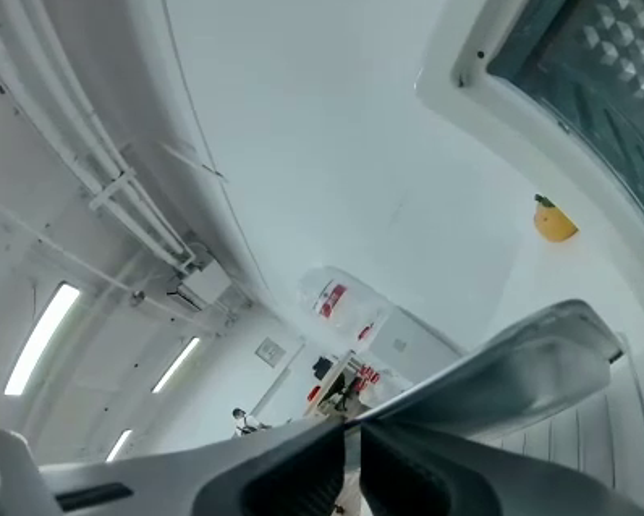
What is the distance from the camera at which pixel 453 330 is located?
3.241 ft

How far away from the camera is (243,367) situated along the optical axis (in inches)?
180.14

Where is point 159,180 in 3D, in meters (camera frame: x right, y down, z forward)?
(-1.803, -0.899, 2.504)

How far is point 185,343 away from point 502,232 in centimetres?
497.8

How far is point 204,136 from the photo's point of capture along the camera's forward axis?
4.049 ft

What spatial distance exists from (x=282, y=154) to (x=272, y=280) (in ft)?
5.96

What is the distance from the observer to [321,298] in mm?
1273

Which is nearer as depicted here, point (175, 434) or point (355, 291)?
point (355, 291)

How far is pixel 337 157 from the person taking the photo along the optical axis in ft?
2.49

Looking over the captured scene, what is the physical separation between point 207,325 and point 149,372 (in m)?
1.40

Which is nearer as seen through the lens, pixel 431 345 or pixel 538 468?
pixel 538 468

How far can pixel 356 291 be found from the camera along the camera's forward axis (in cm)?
126.3

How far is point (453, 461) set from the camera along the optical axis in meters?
0.05

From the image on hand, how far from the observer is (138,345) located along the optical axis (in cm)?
340.9

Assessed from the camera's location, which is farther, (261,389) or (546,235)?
(261,389)

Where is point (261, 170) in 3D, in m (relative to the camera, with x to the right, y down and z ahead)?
(-0.282, -0.406, 1.122)

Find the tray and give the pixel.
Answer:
(541, 355)

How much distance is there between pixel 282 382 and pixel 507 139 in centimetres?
509.8
